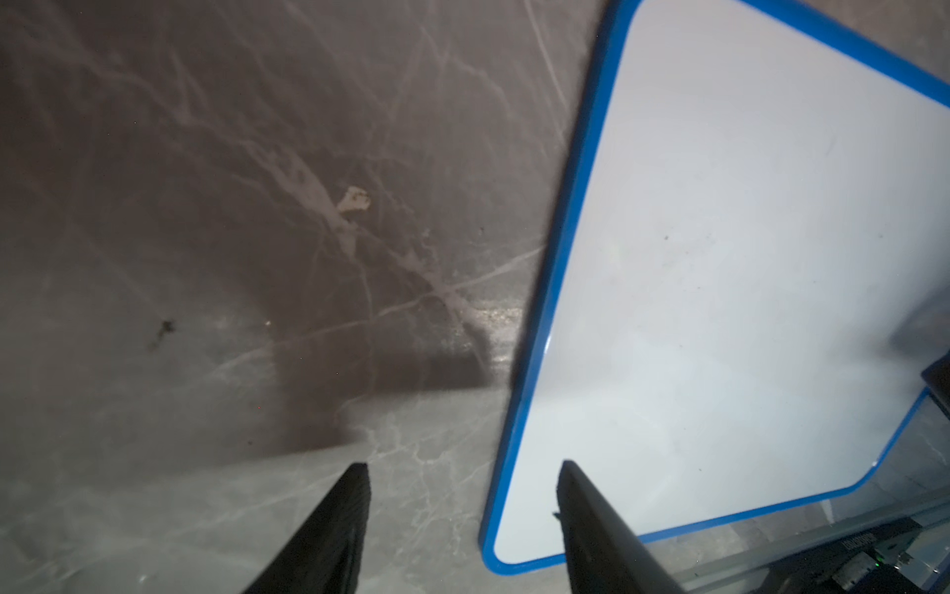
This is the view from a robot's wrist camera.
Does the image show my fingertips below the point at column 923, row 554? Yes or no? no
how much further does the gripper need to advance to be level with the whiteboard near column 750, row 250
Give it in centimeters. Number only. 6.0
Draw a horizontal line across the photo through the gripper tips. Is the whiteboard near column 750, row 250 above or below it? above
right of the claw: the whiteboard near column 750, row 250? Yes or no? yes
